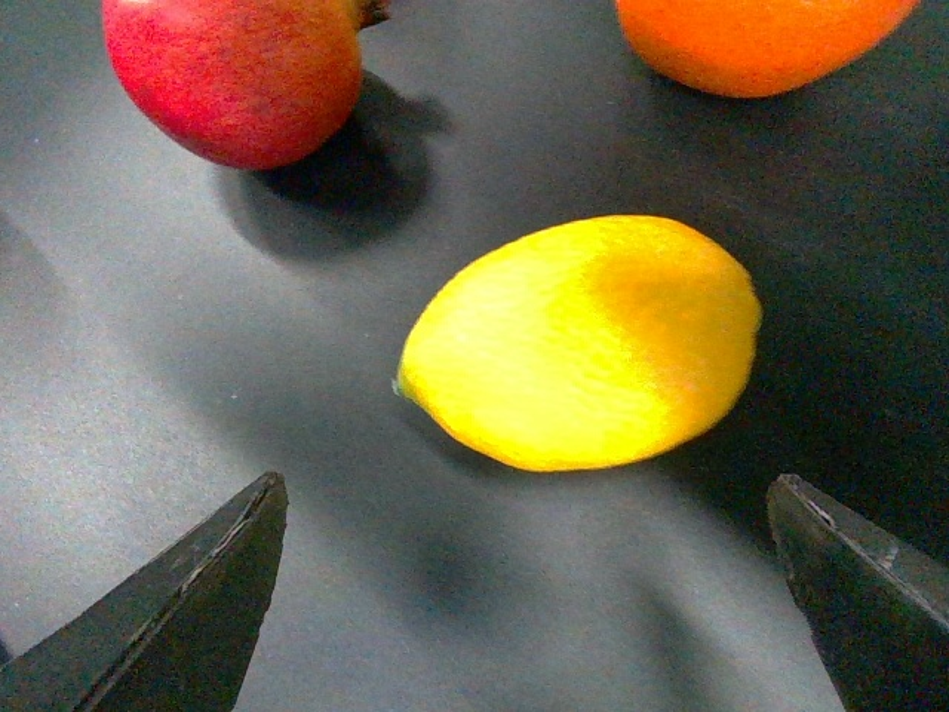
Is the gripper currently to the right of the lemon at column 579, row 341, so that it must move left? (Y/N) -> N.
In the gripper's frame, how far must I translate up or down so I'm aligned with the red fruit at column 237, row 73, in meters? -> In gripper coordinates, the vertical correction needed to align with the red fruit at column 237, row 73 is 0.058 meters up.
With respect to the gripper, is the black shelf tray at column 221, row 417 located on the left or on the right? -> The black shelf tray at column 221, row 417? left.
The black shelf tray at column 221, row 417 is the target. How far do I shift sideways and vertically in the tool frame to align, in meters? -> The gripper should go 0.089 meters to the left and 0.039 meters down.
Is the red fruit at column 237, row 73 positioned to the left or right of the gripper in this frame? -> Left for the red fruit at column 237, row 73.
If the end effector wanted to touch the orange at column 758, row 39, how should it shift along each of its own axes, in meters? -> The hand-frame displacement from the fingertips to the orange at column 758, row 39 is 0.068 meters to the right, 0.066 meters up and 0.103 meters forward.
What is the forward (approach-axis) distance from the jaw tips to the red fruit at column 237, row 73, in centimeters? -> The red fruit at column 237, row 73: 10.4 centimeters.
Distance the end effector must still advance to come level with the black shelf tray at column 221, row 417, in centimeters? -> Around 7.8 centimeters forward.
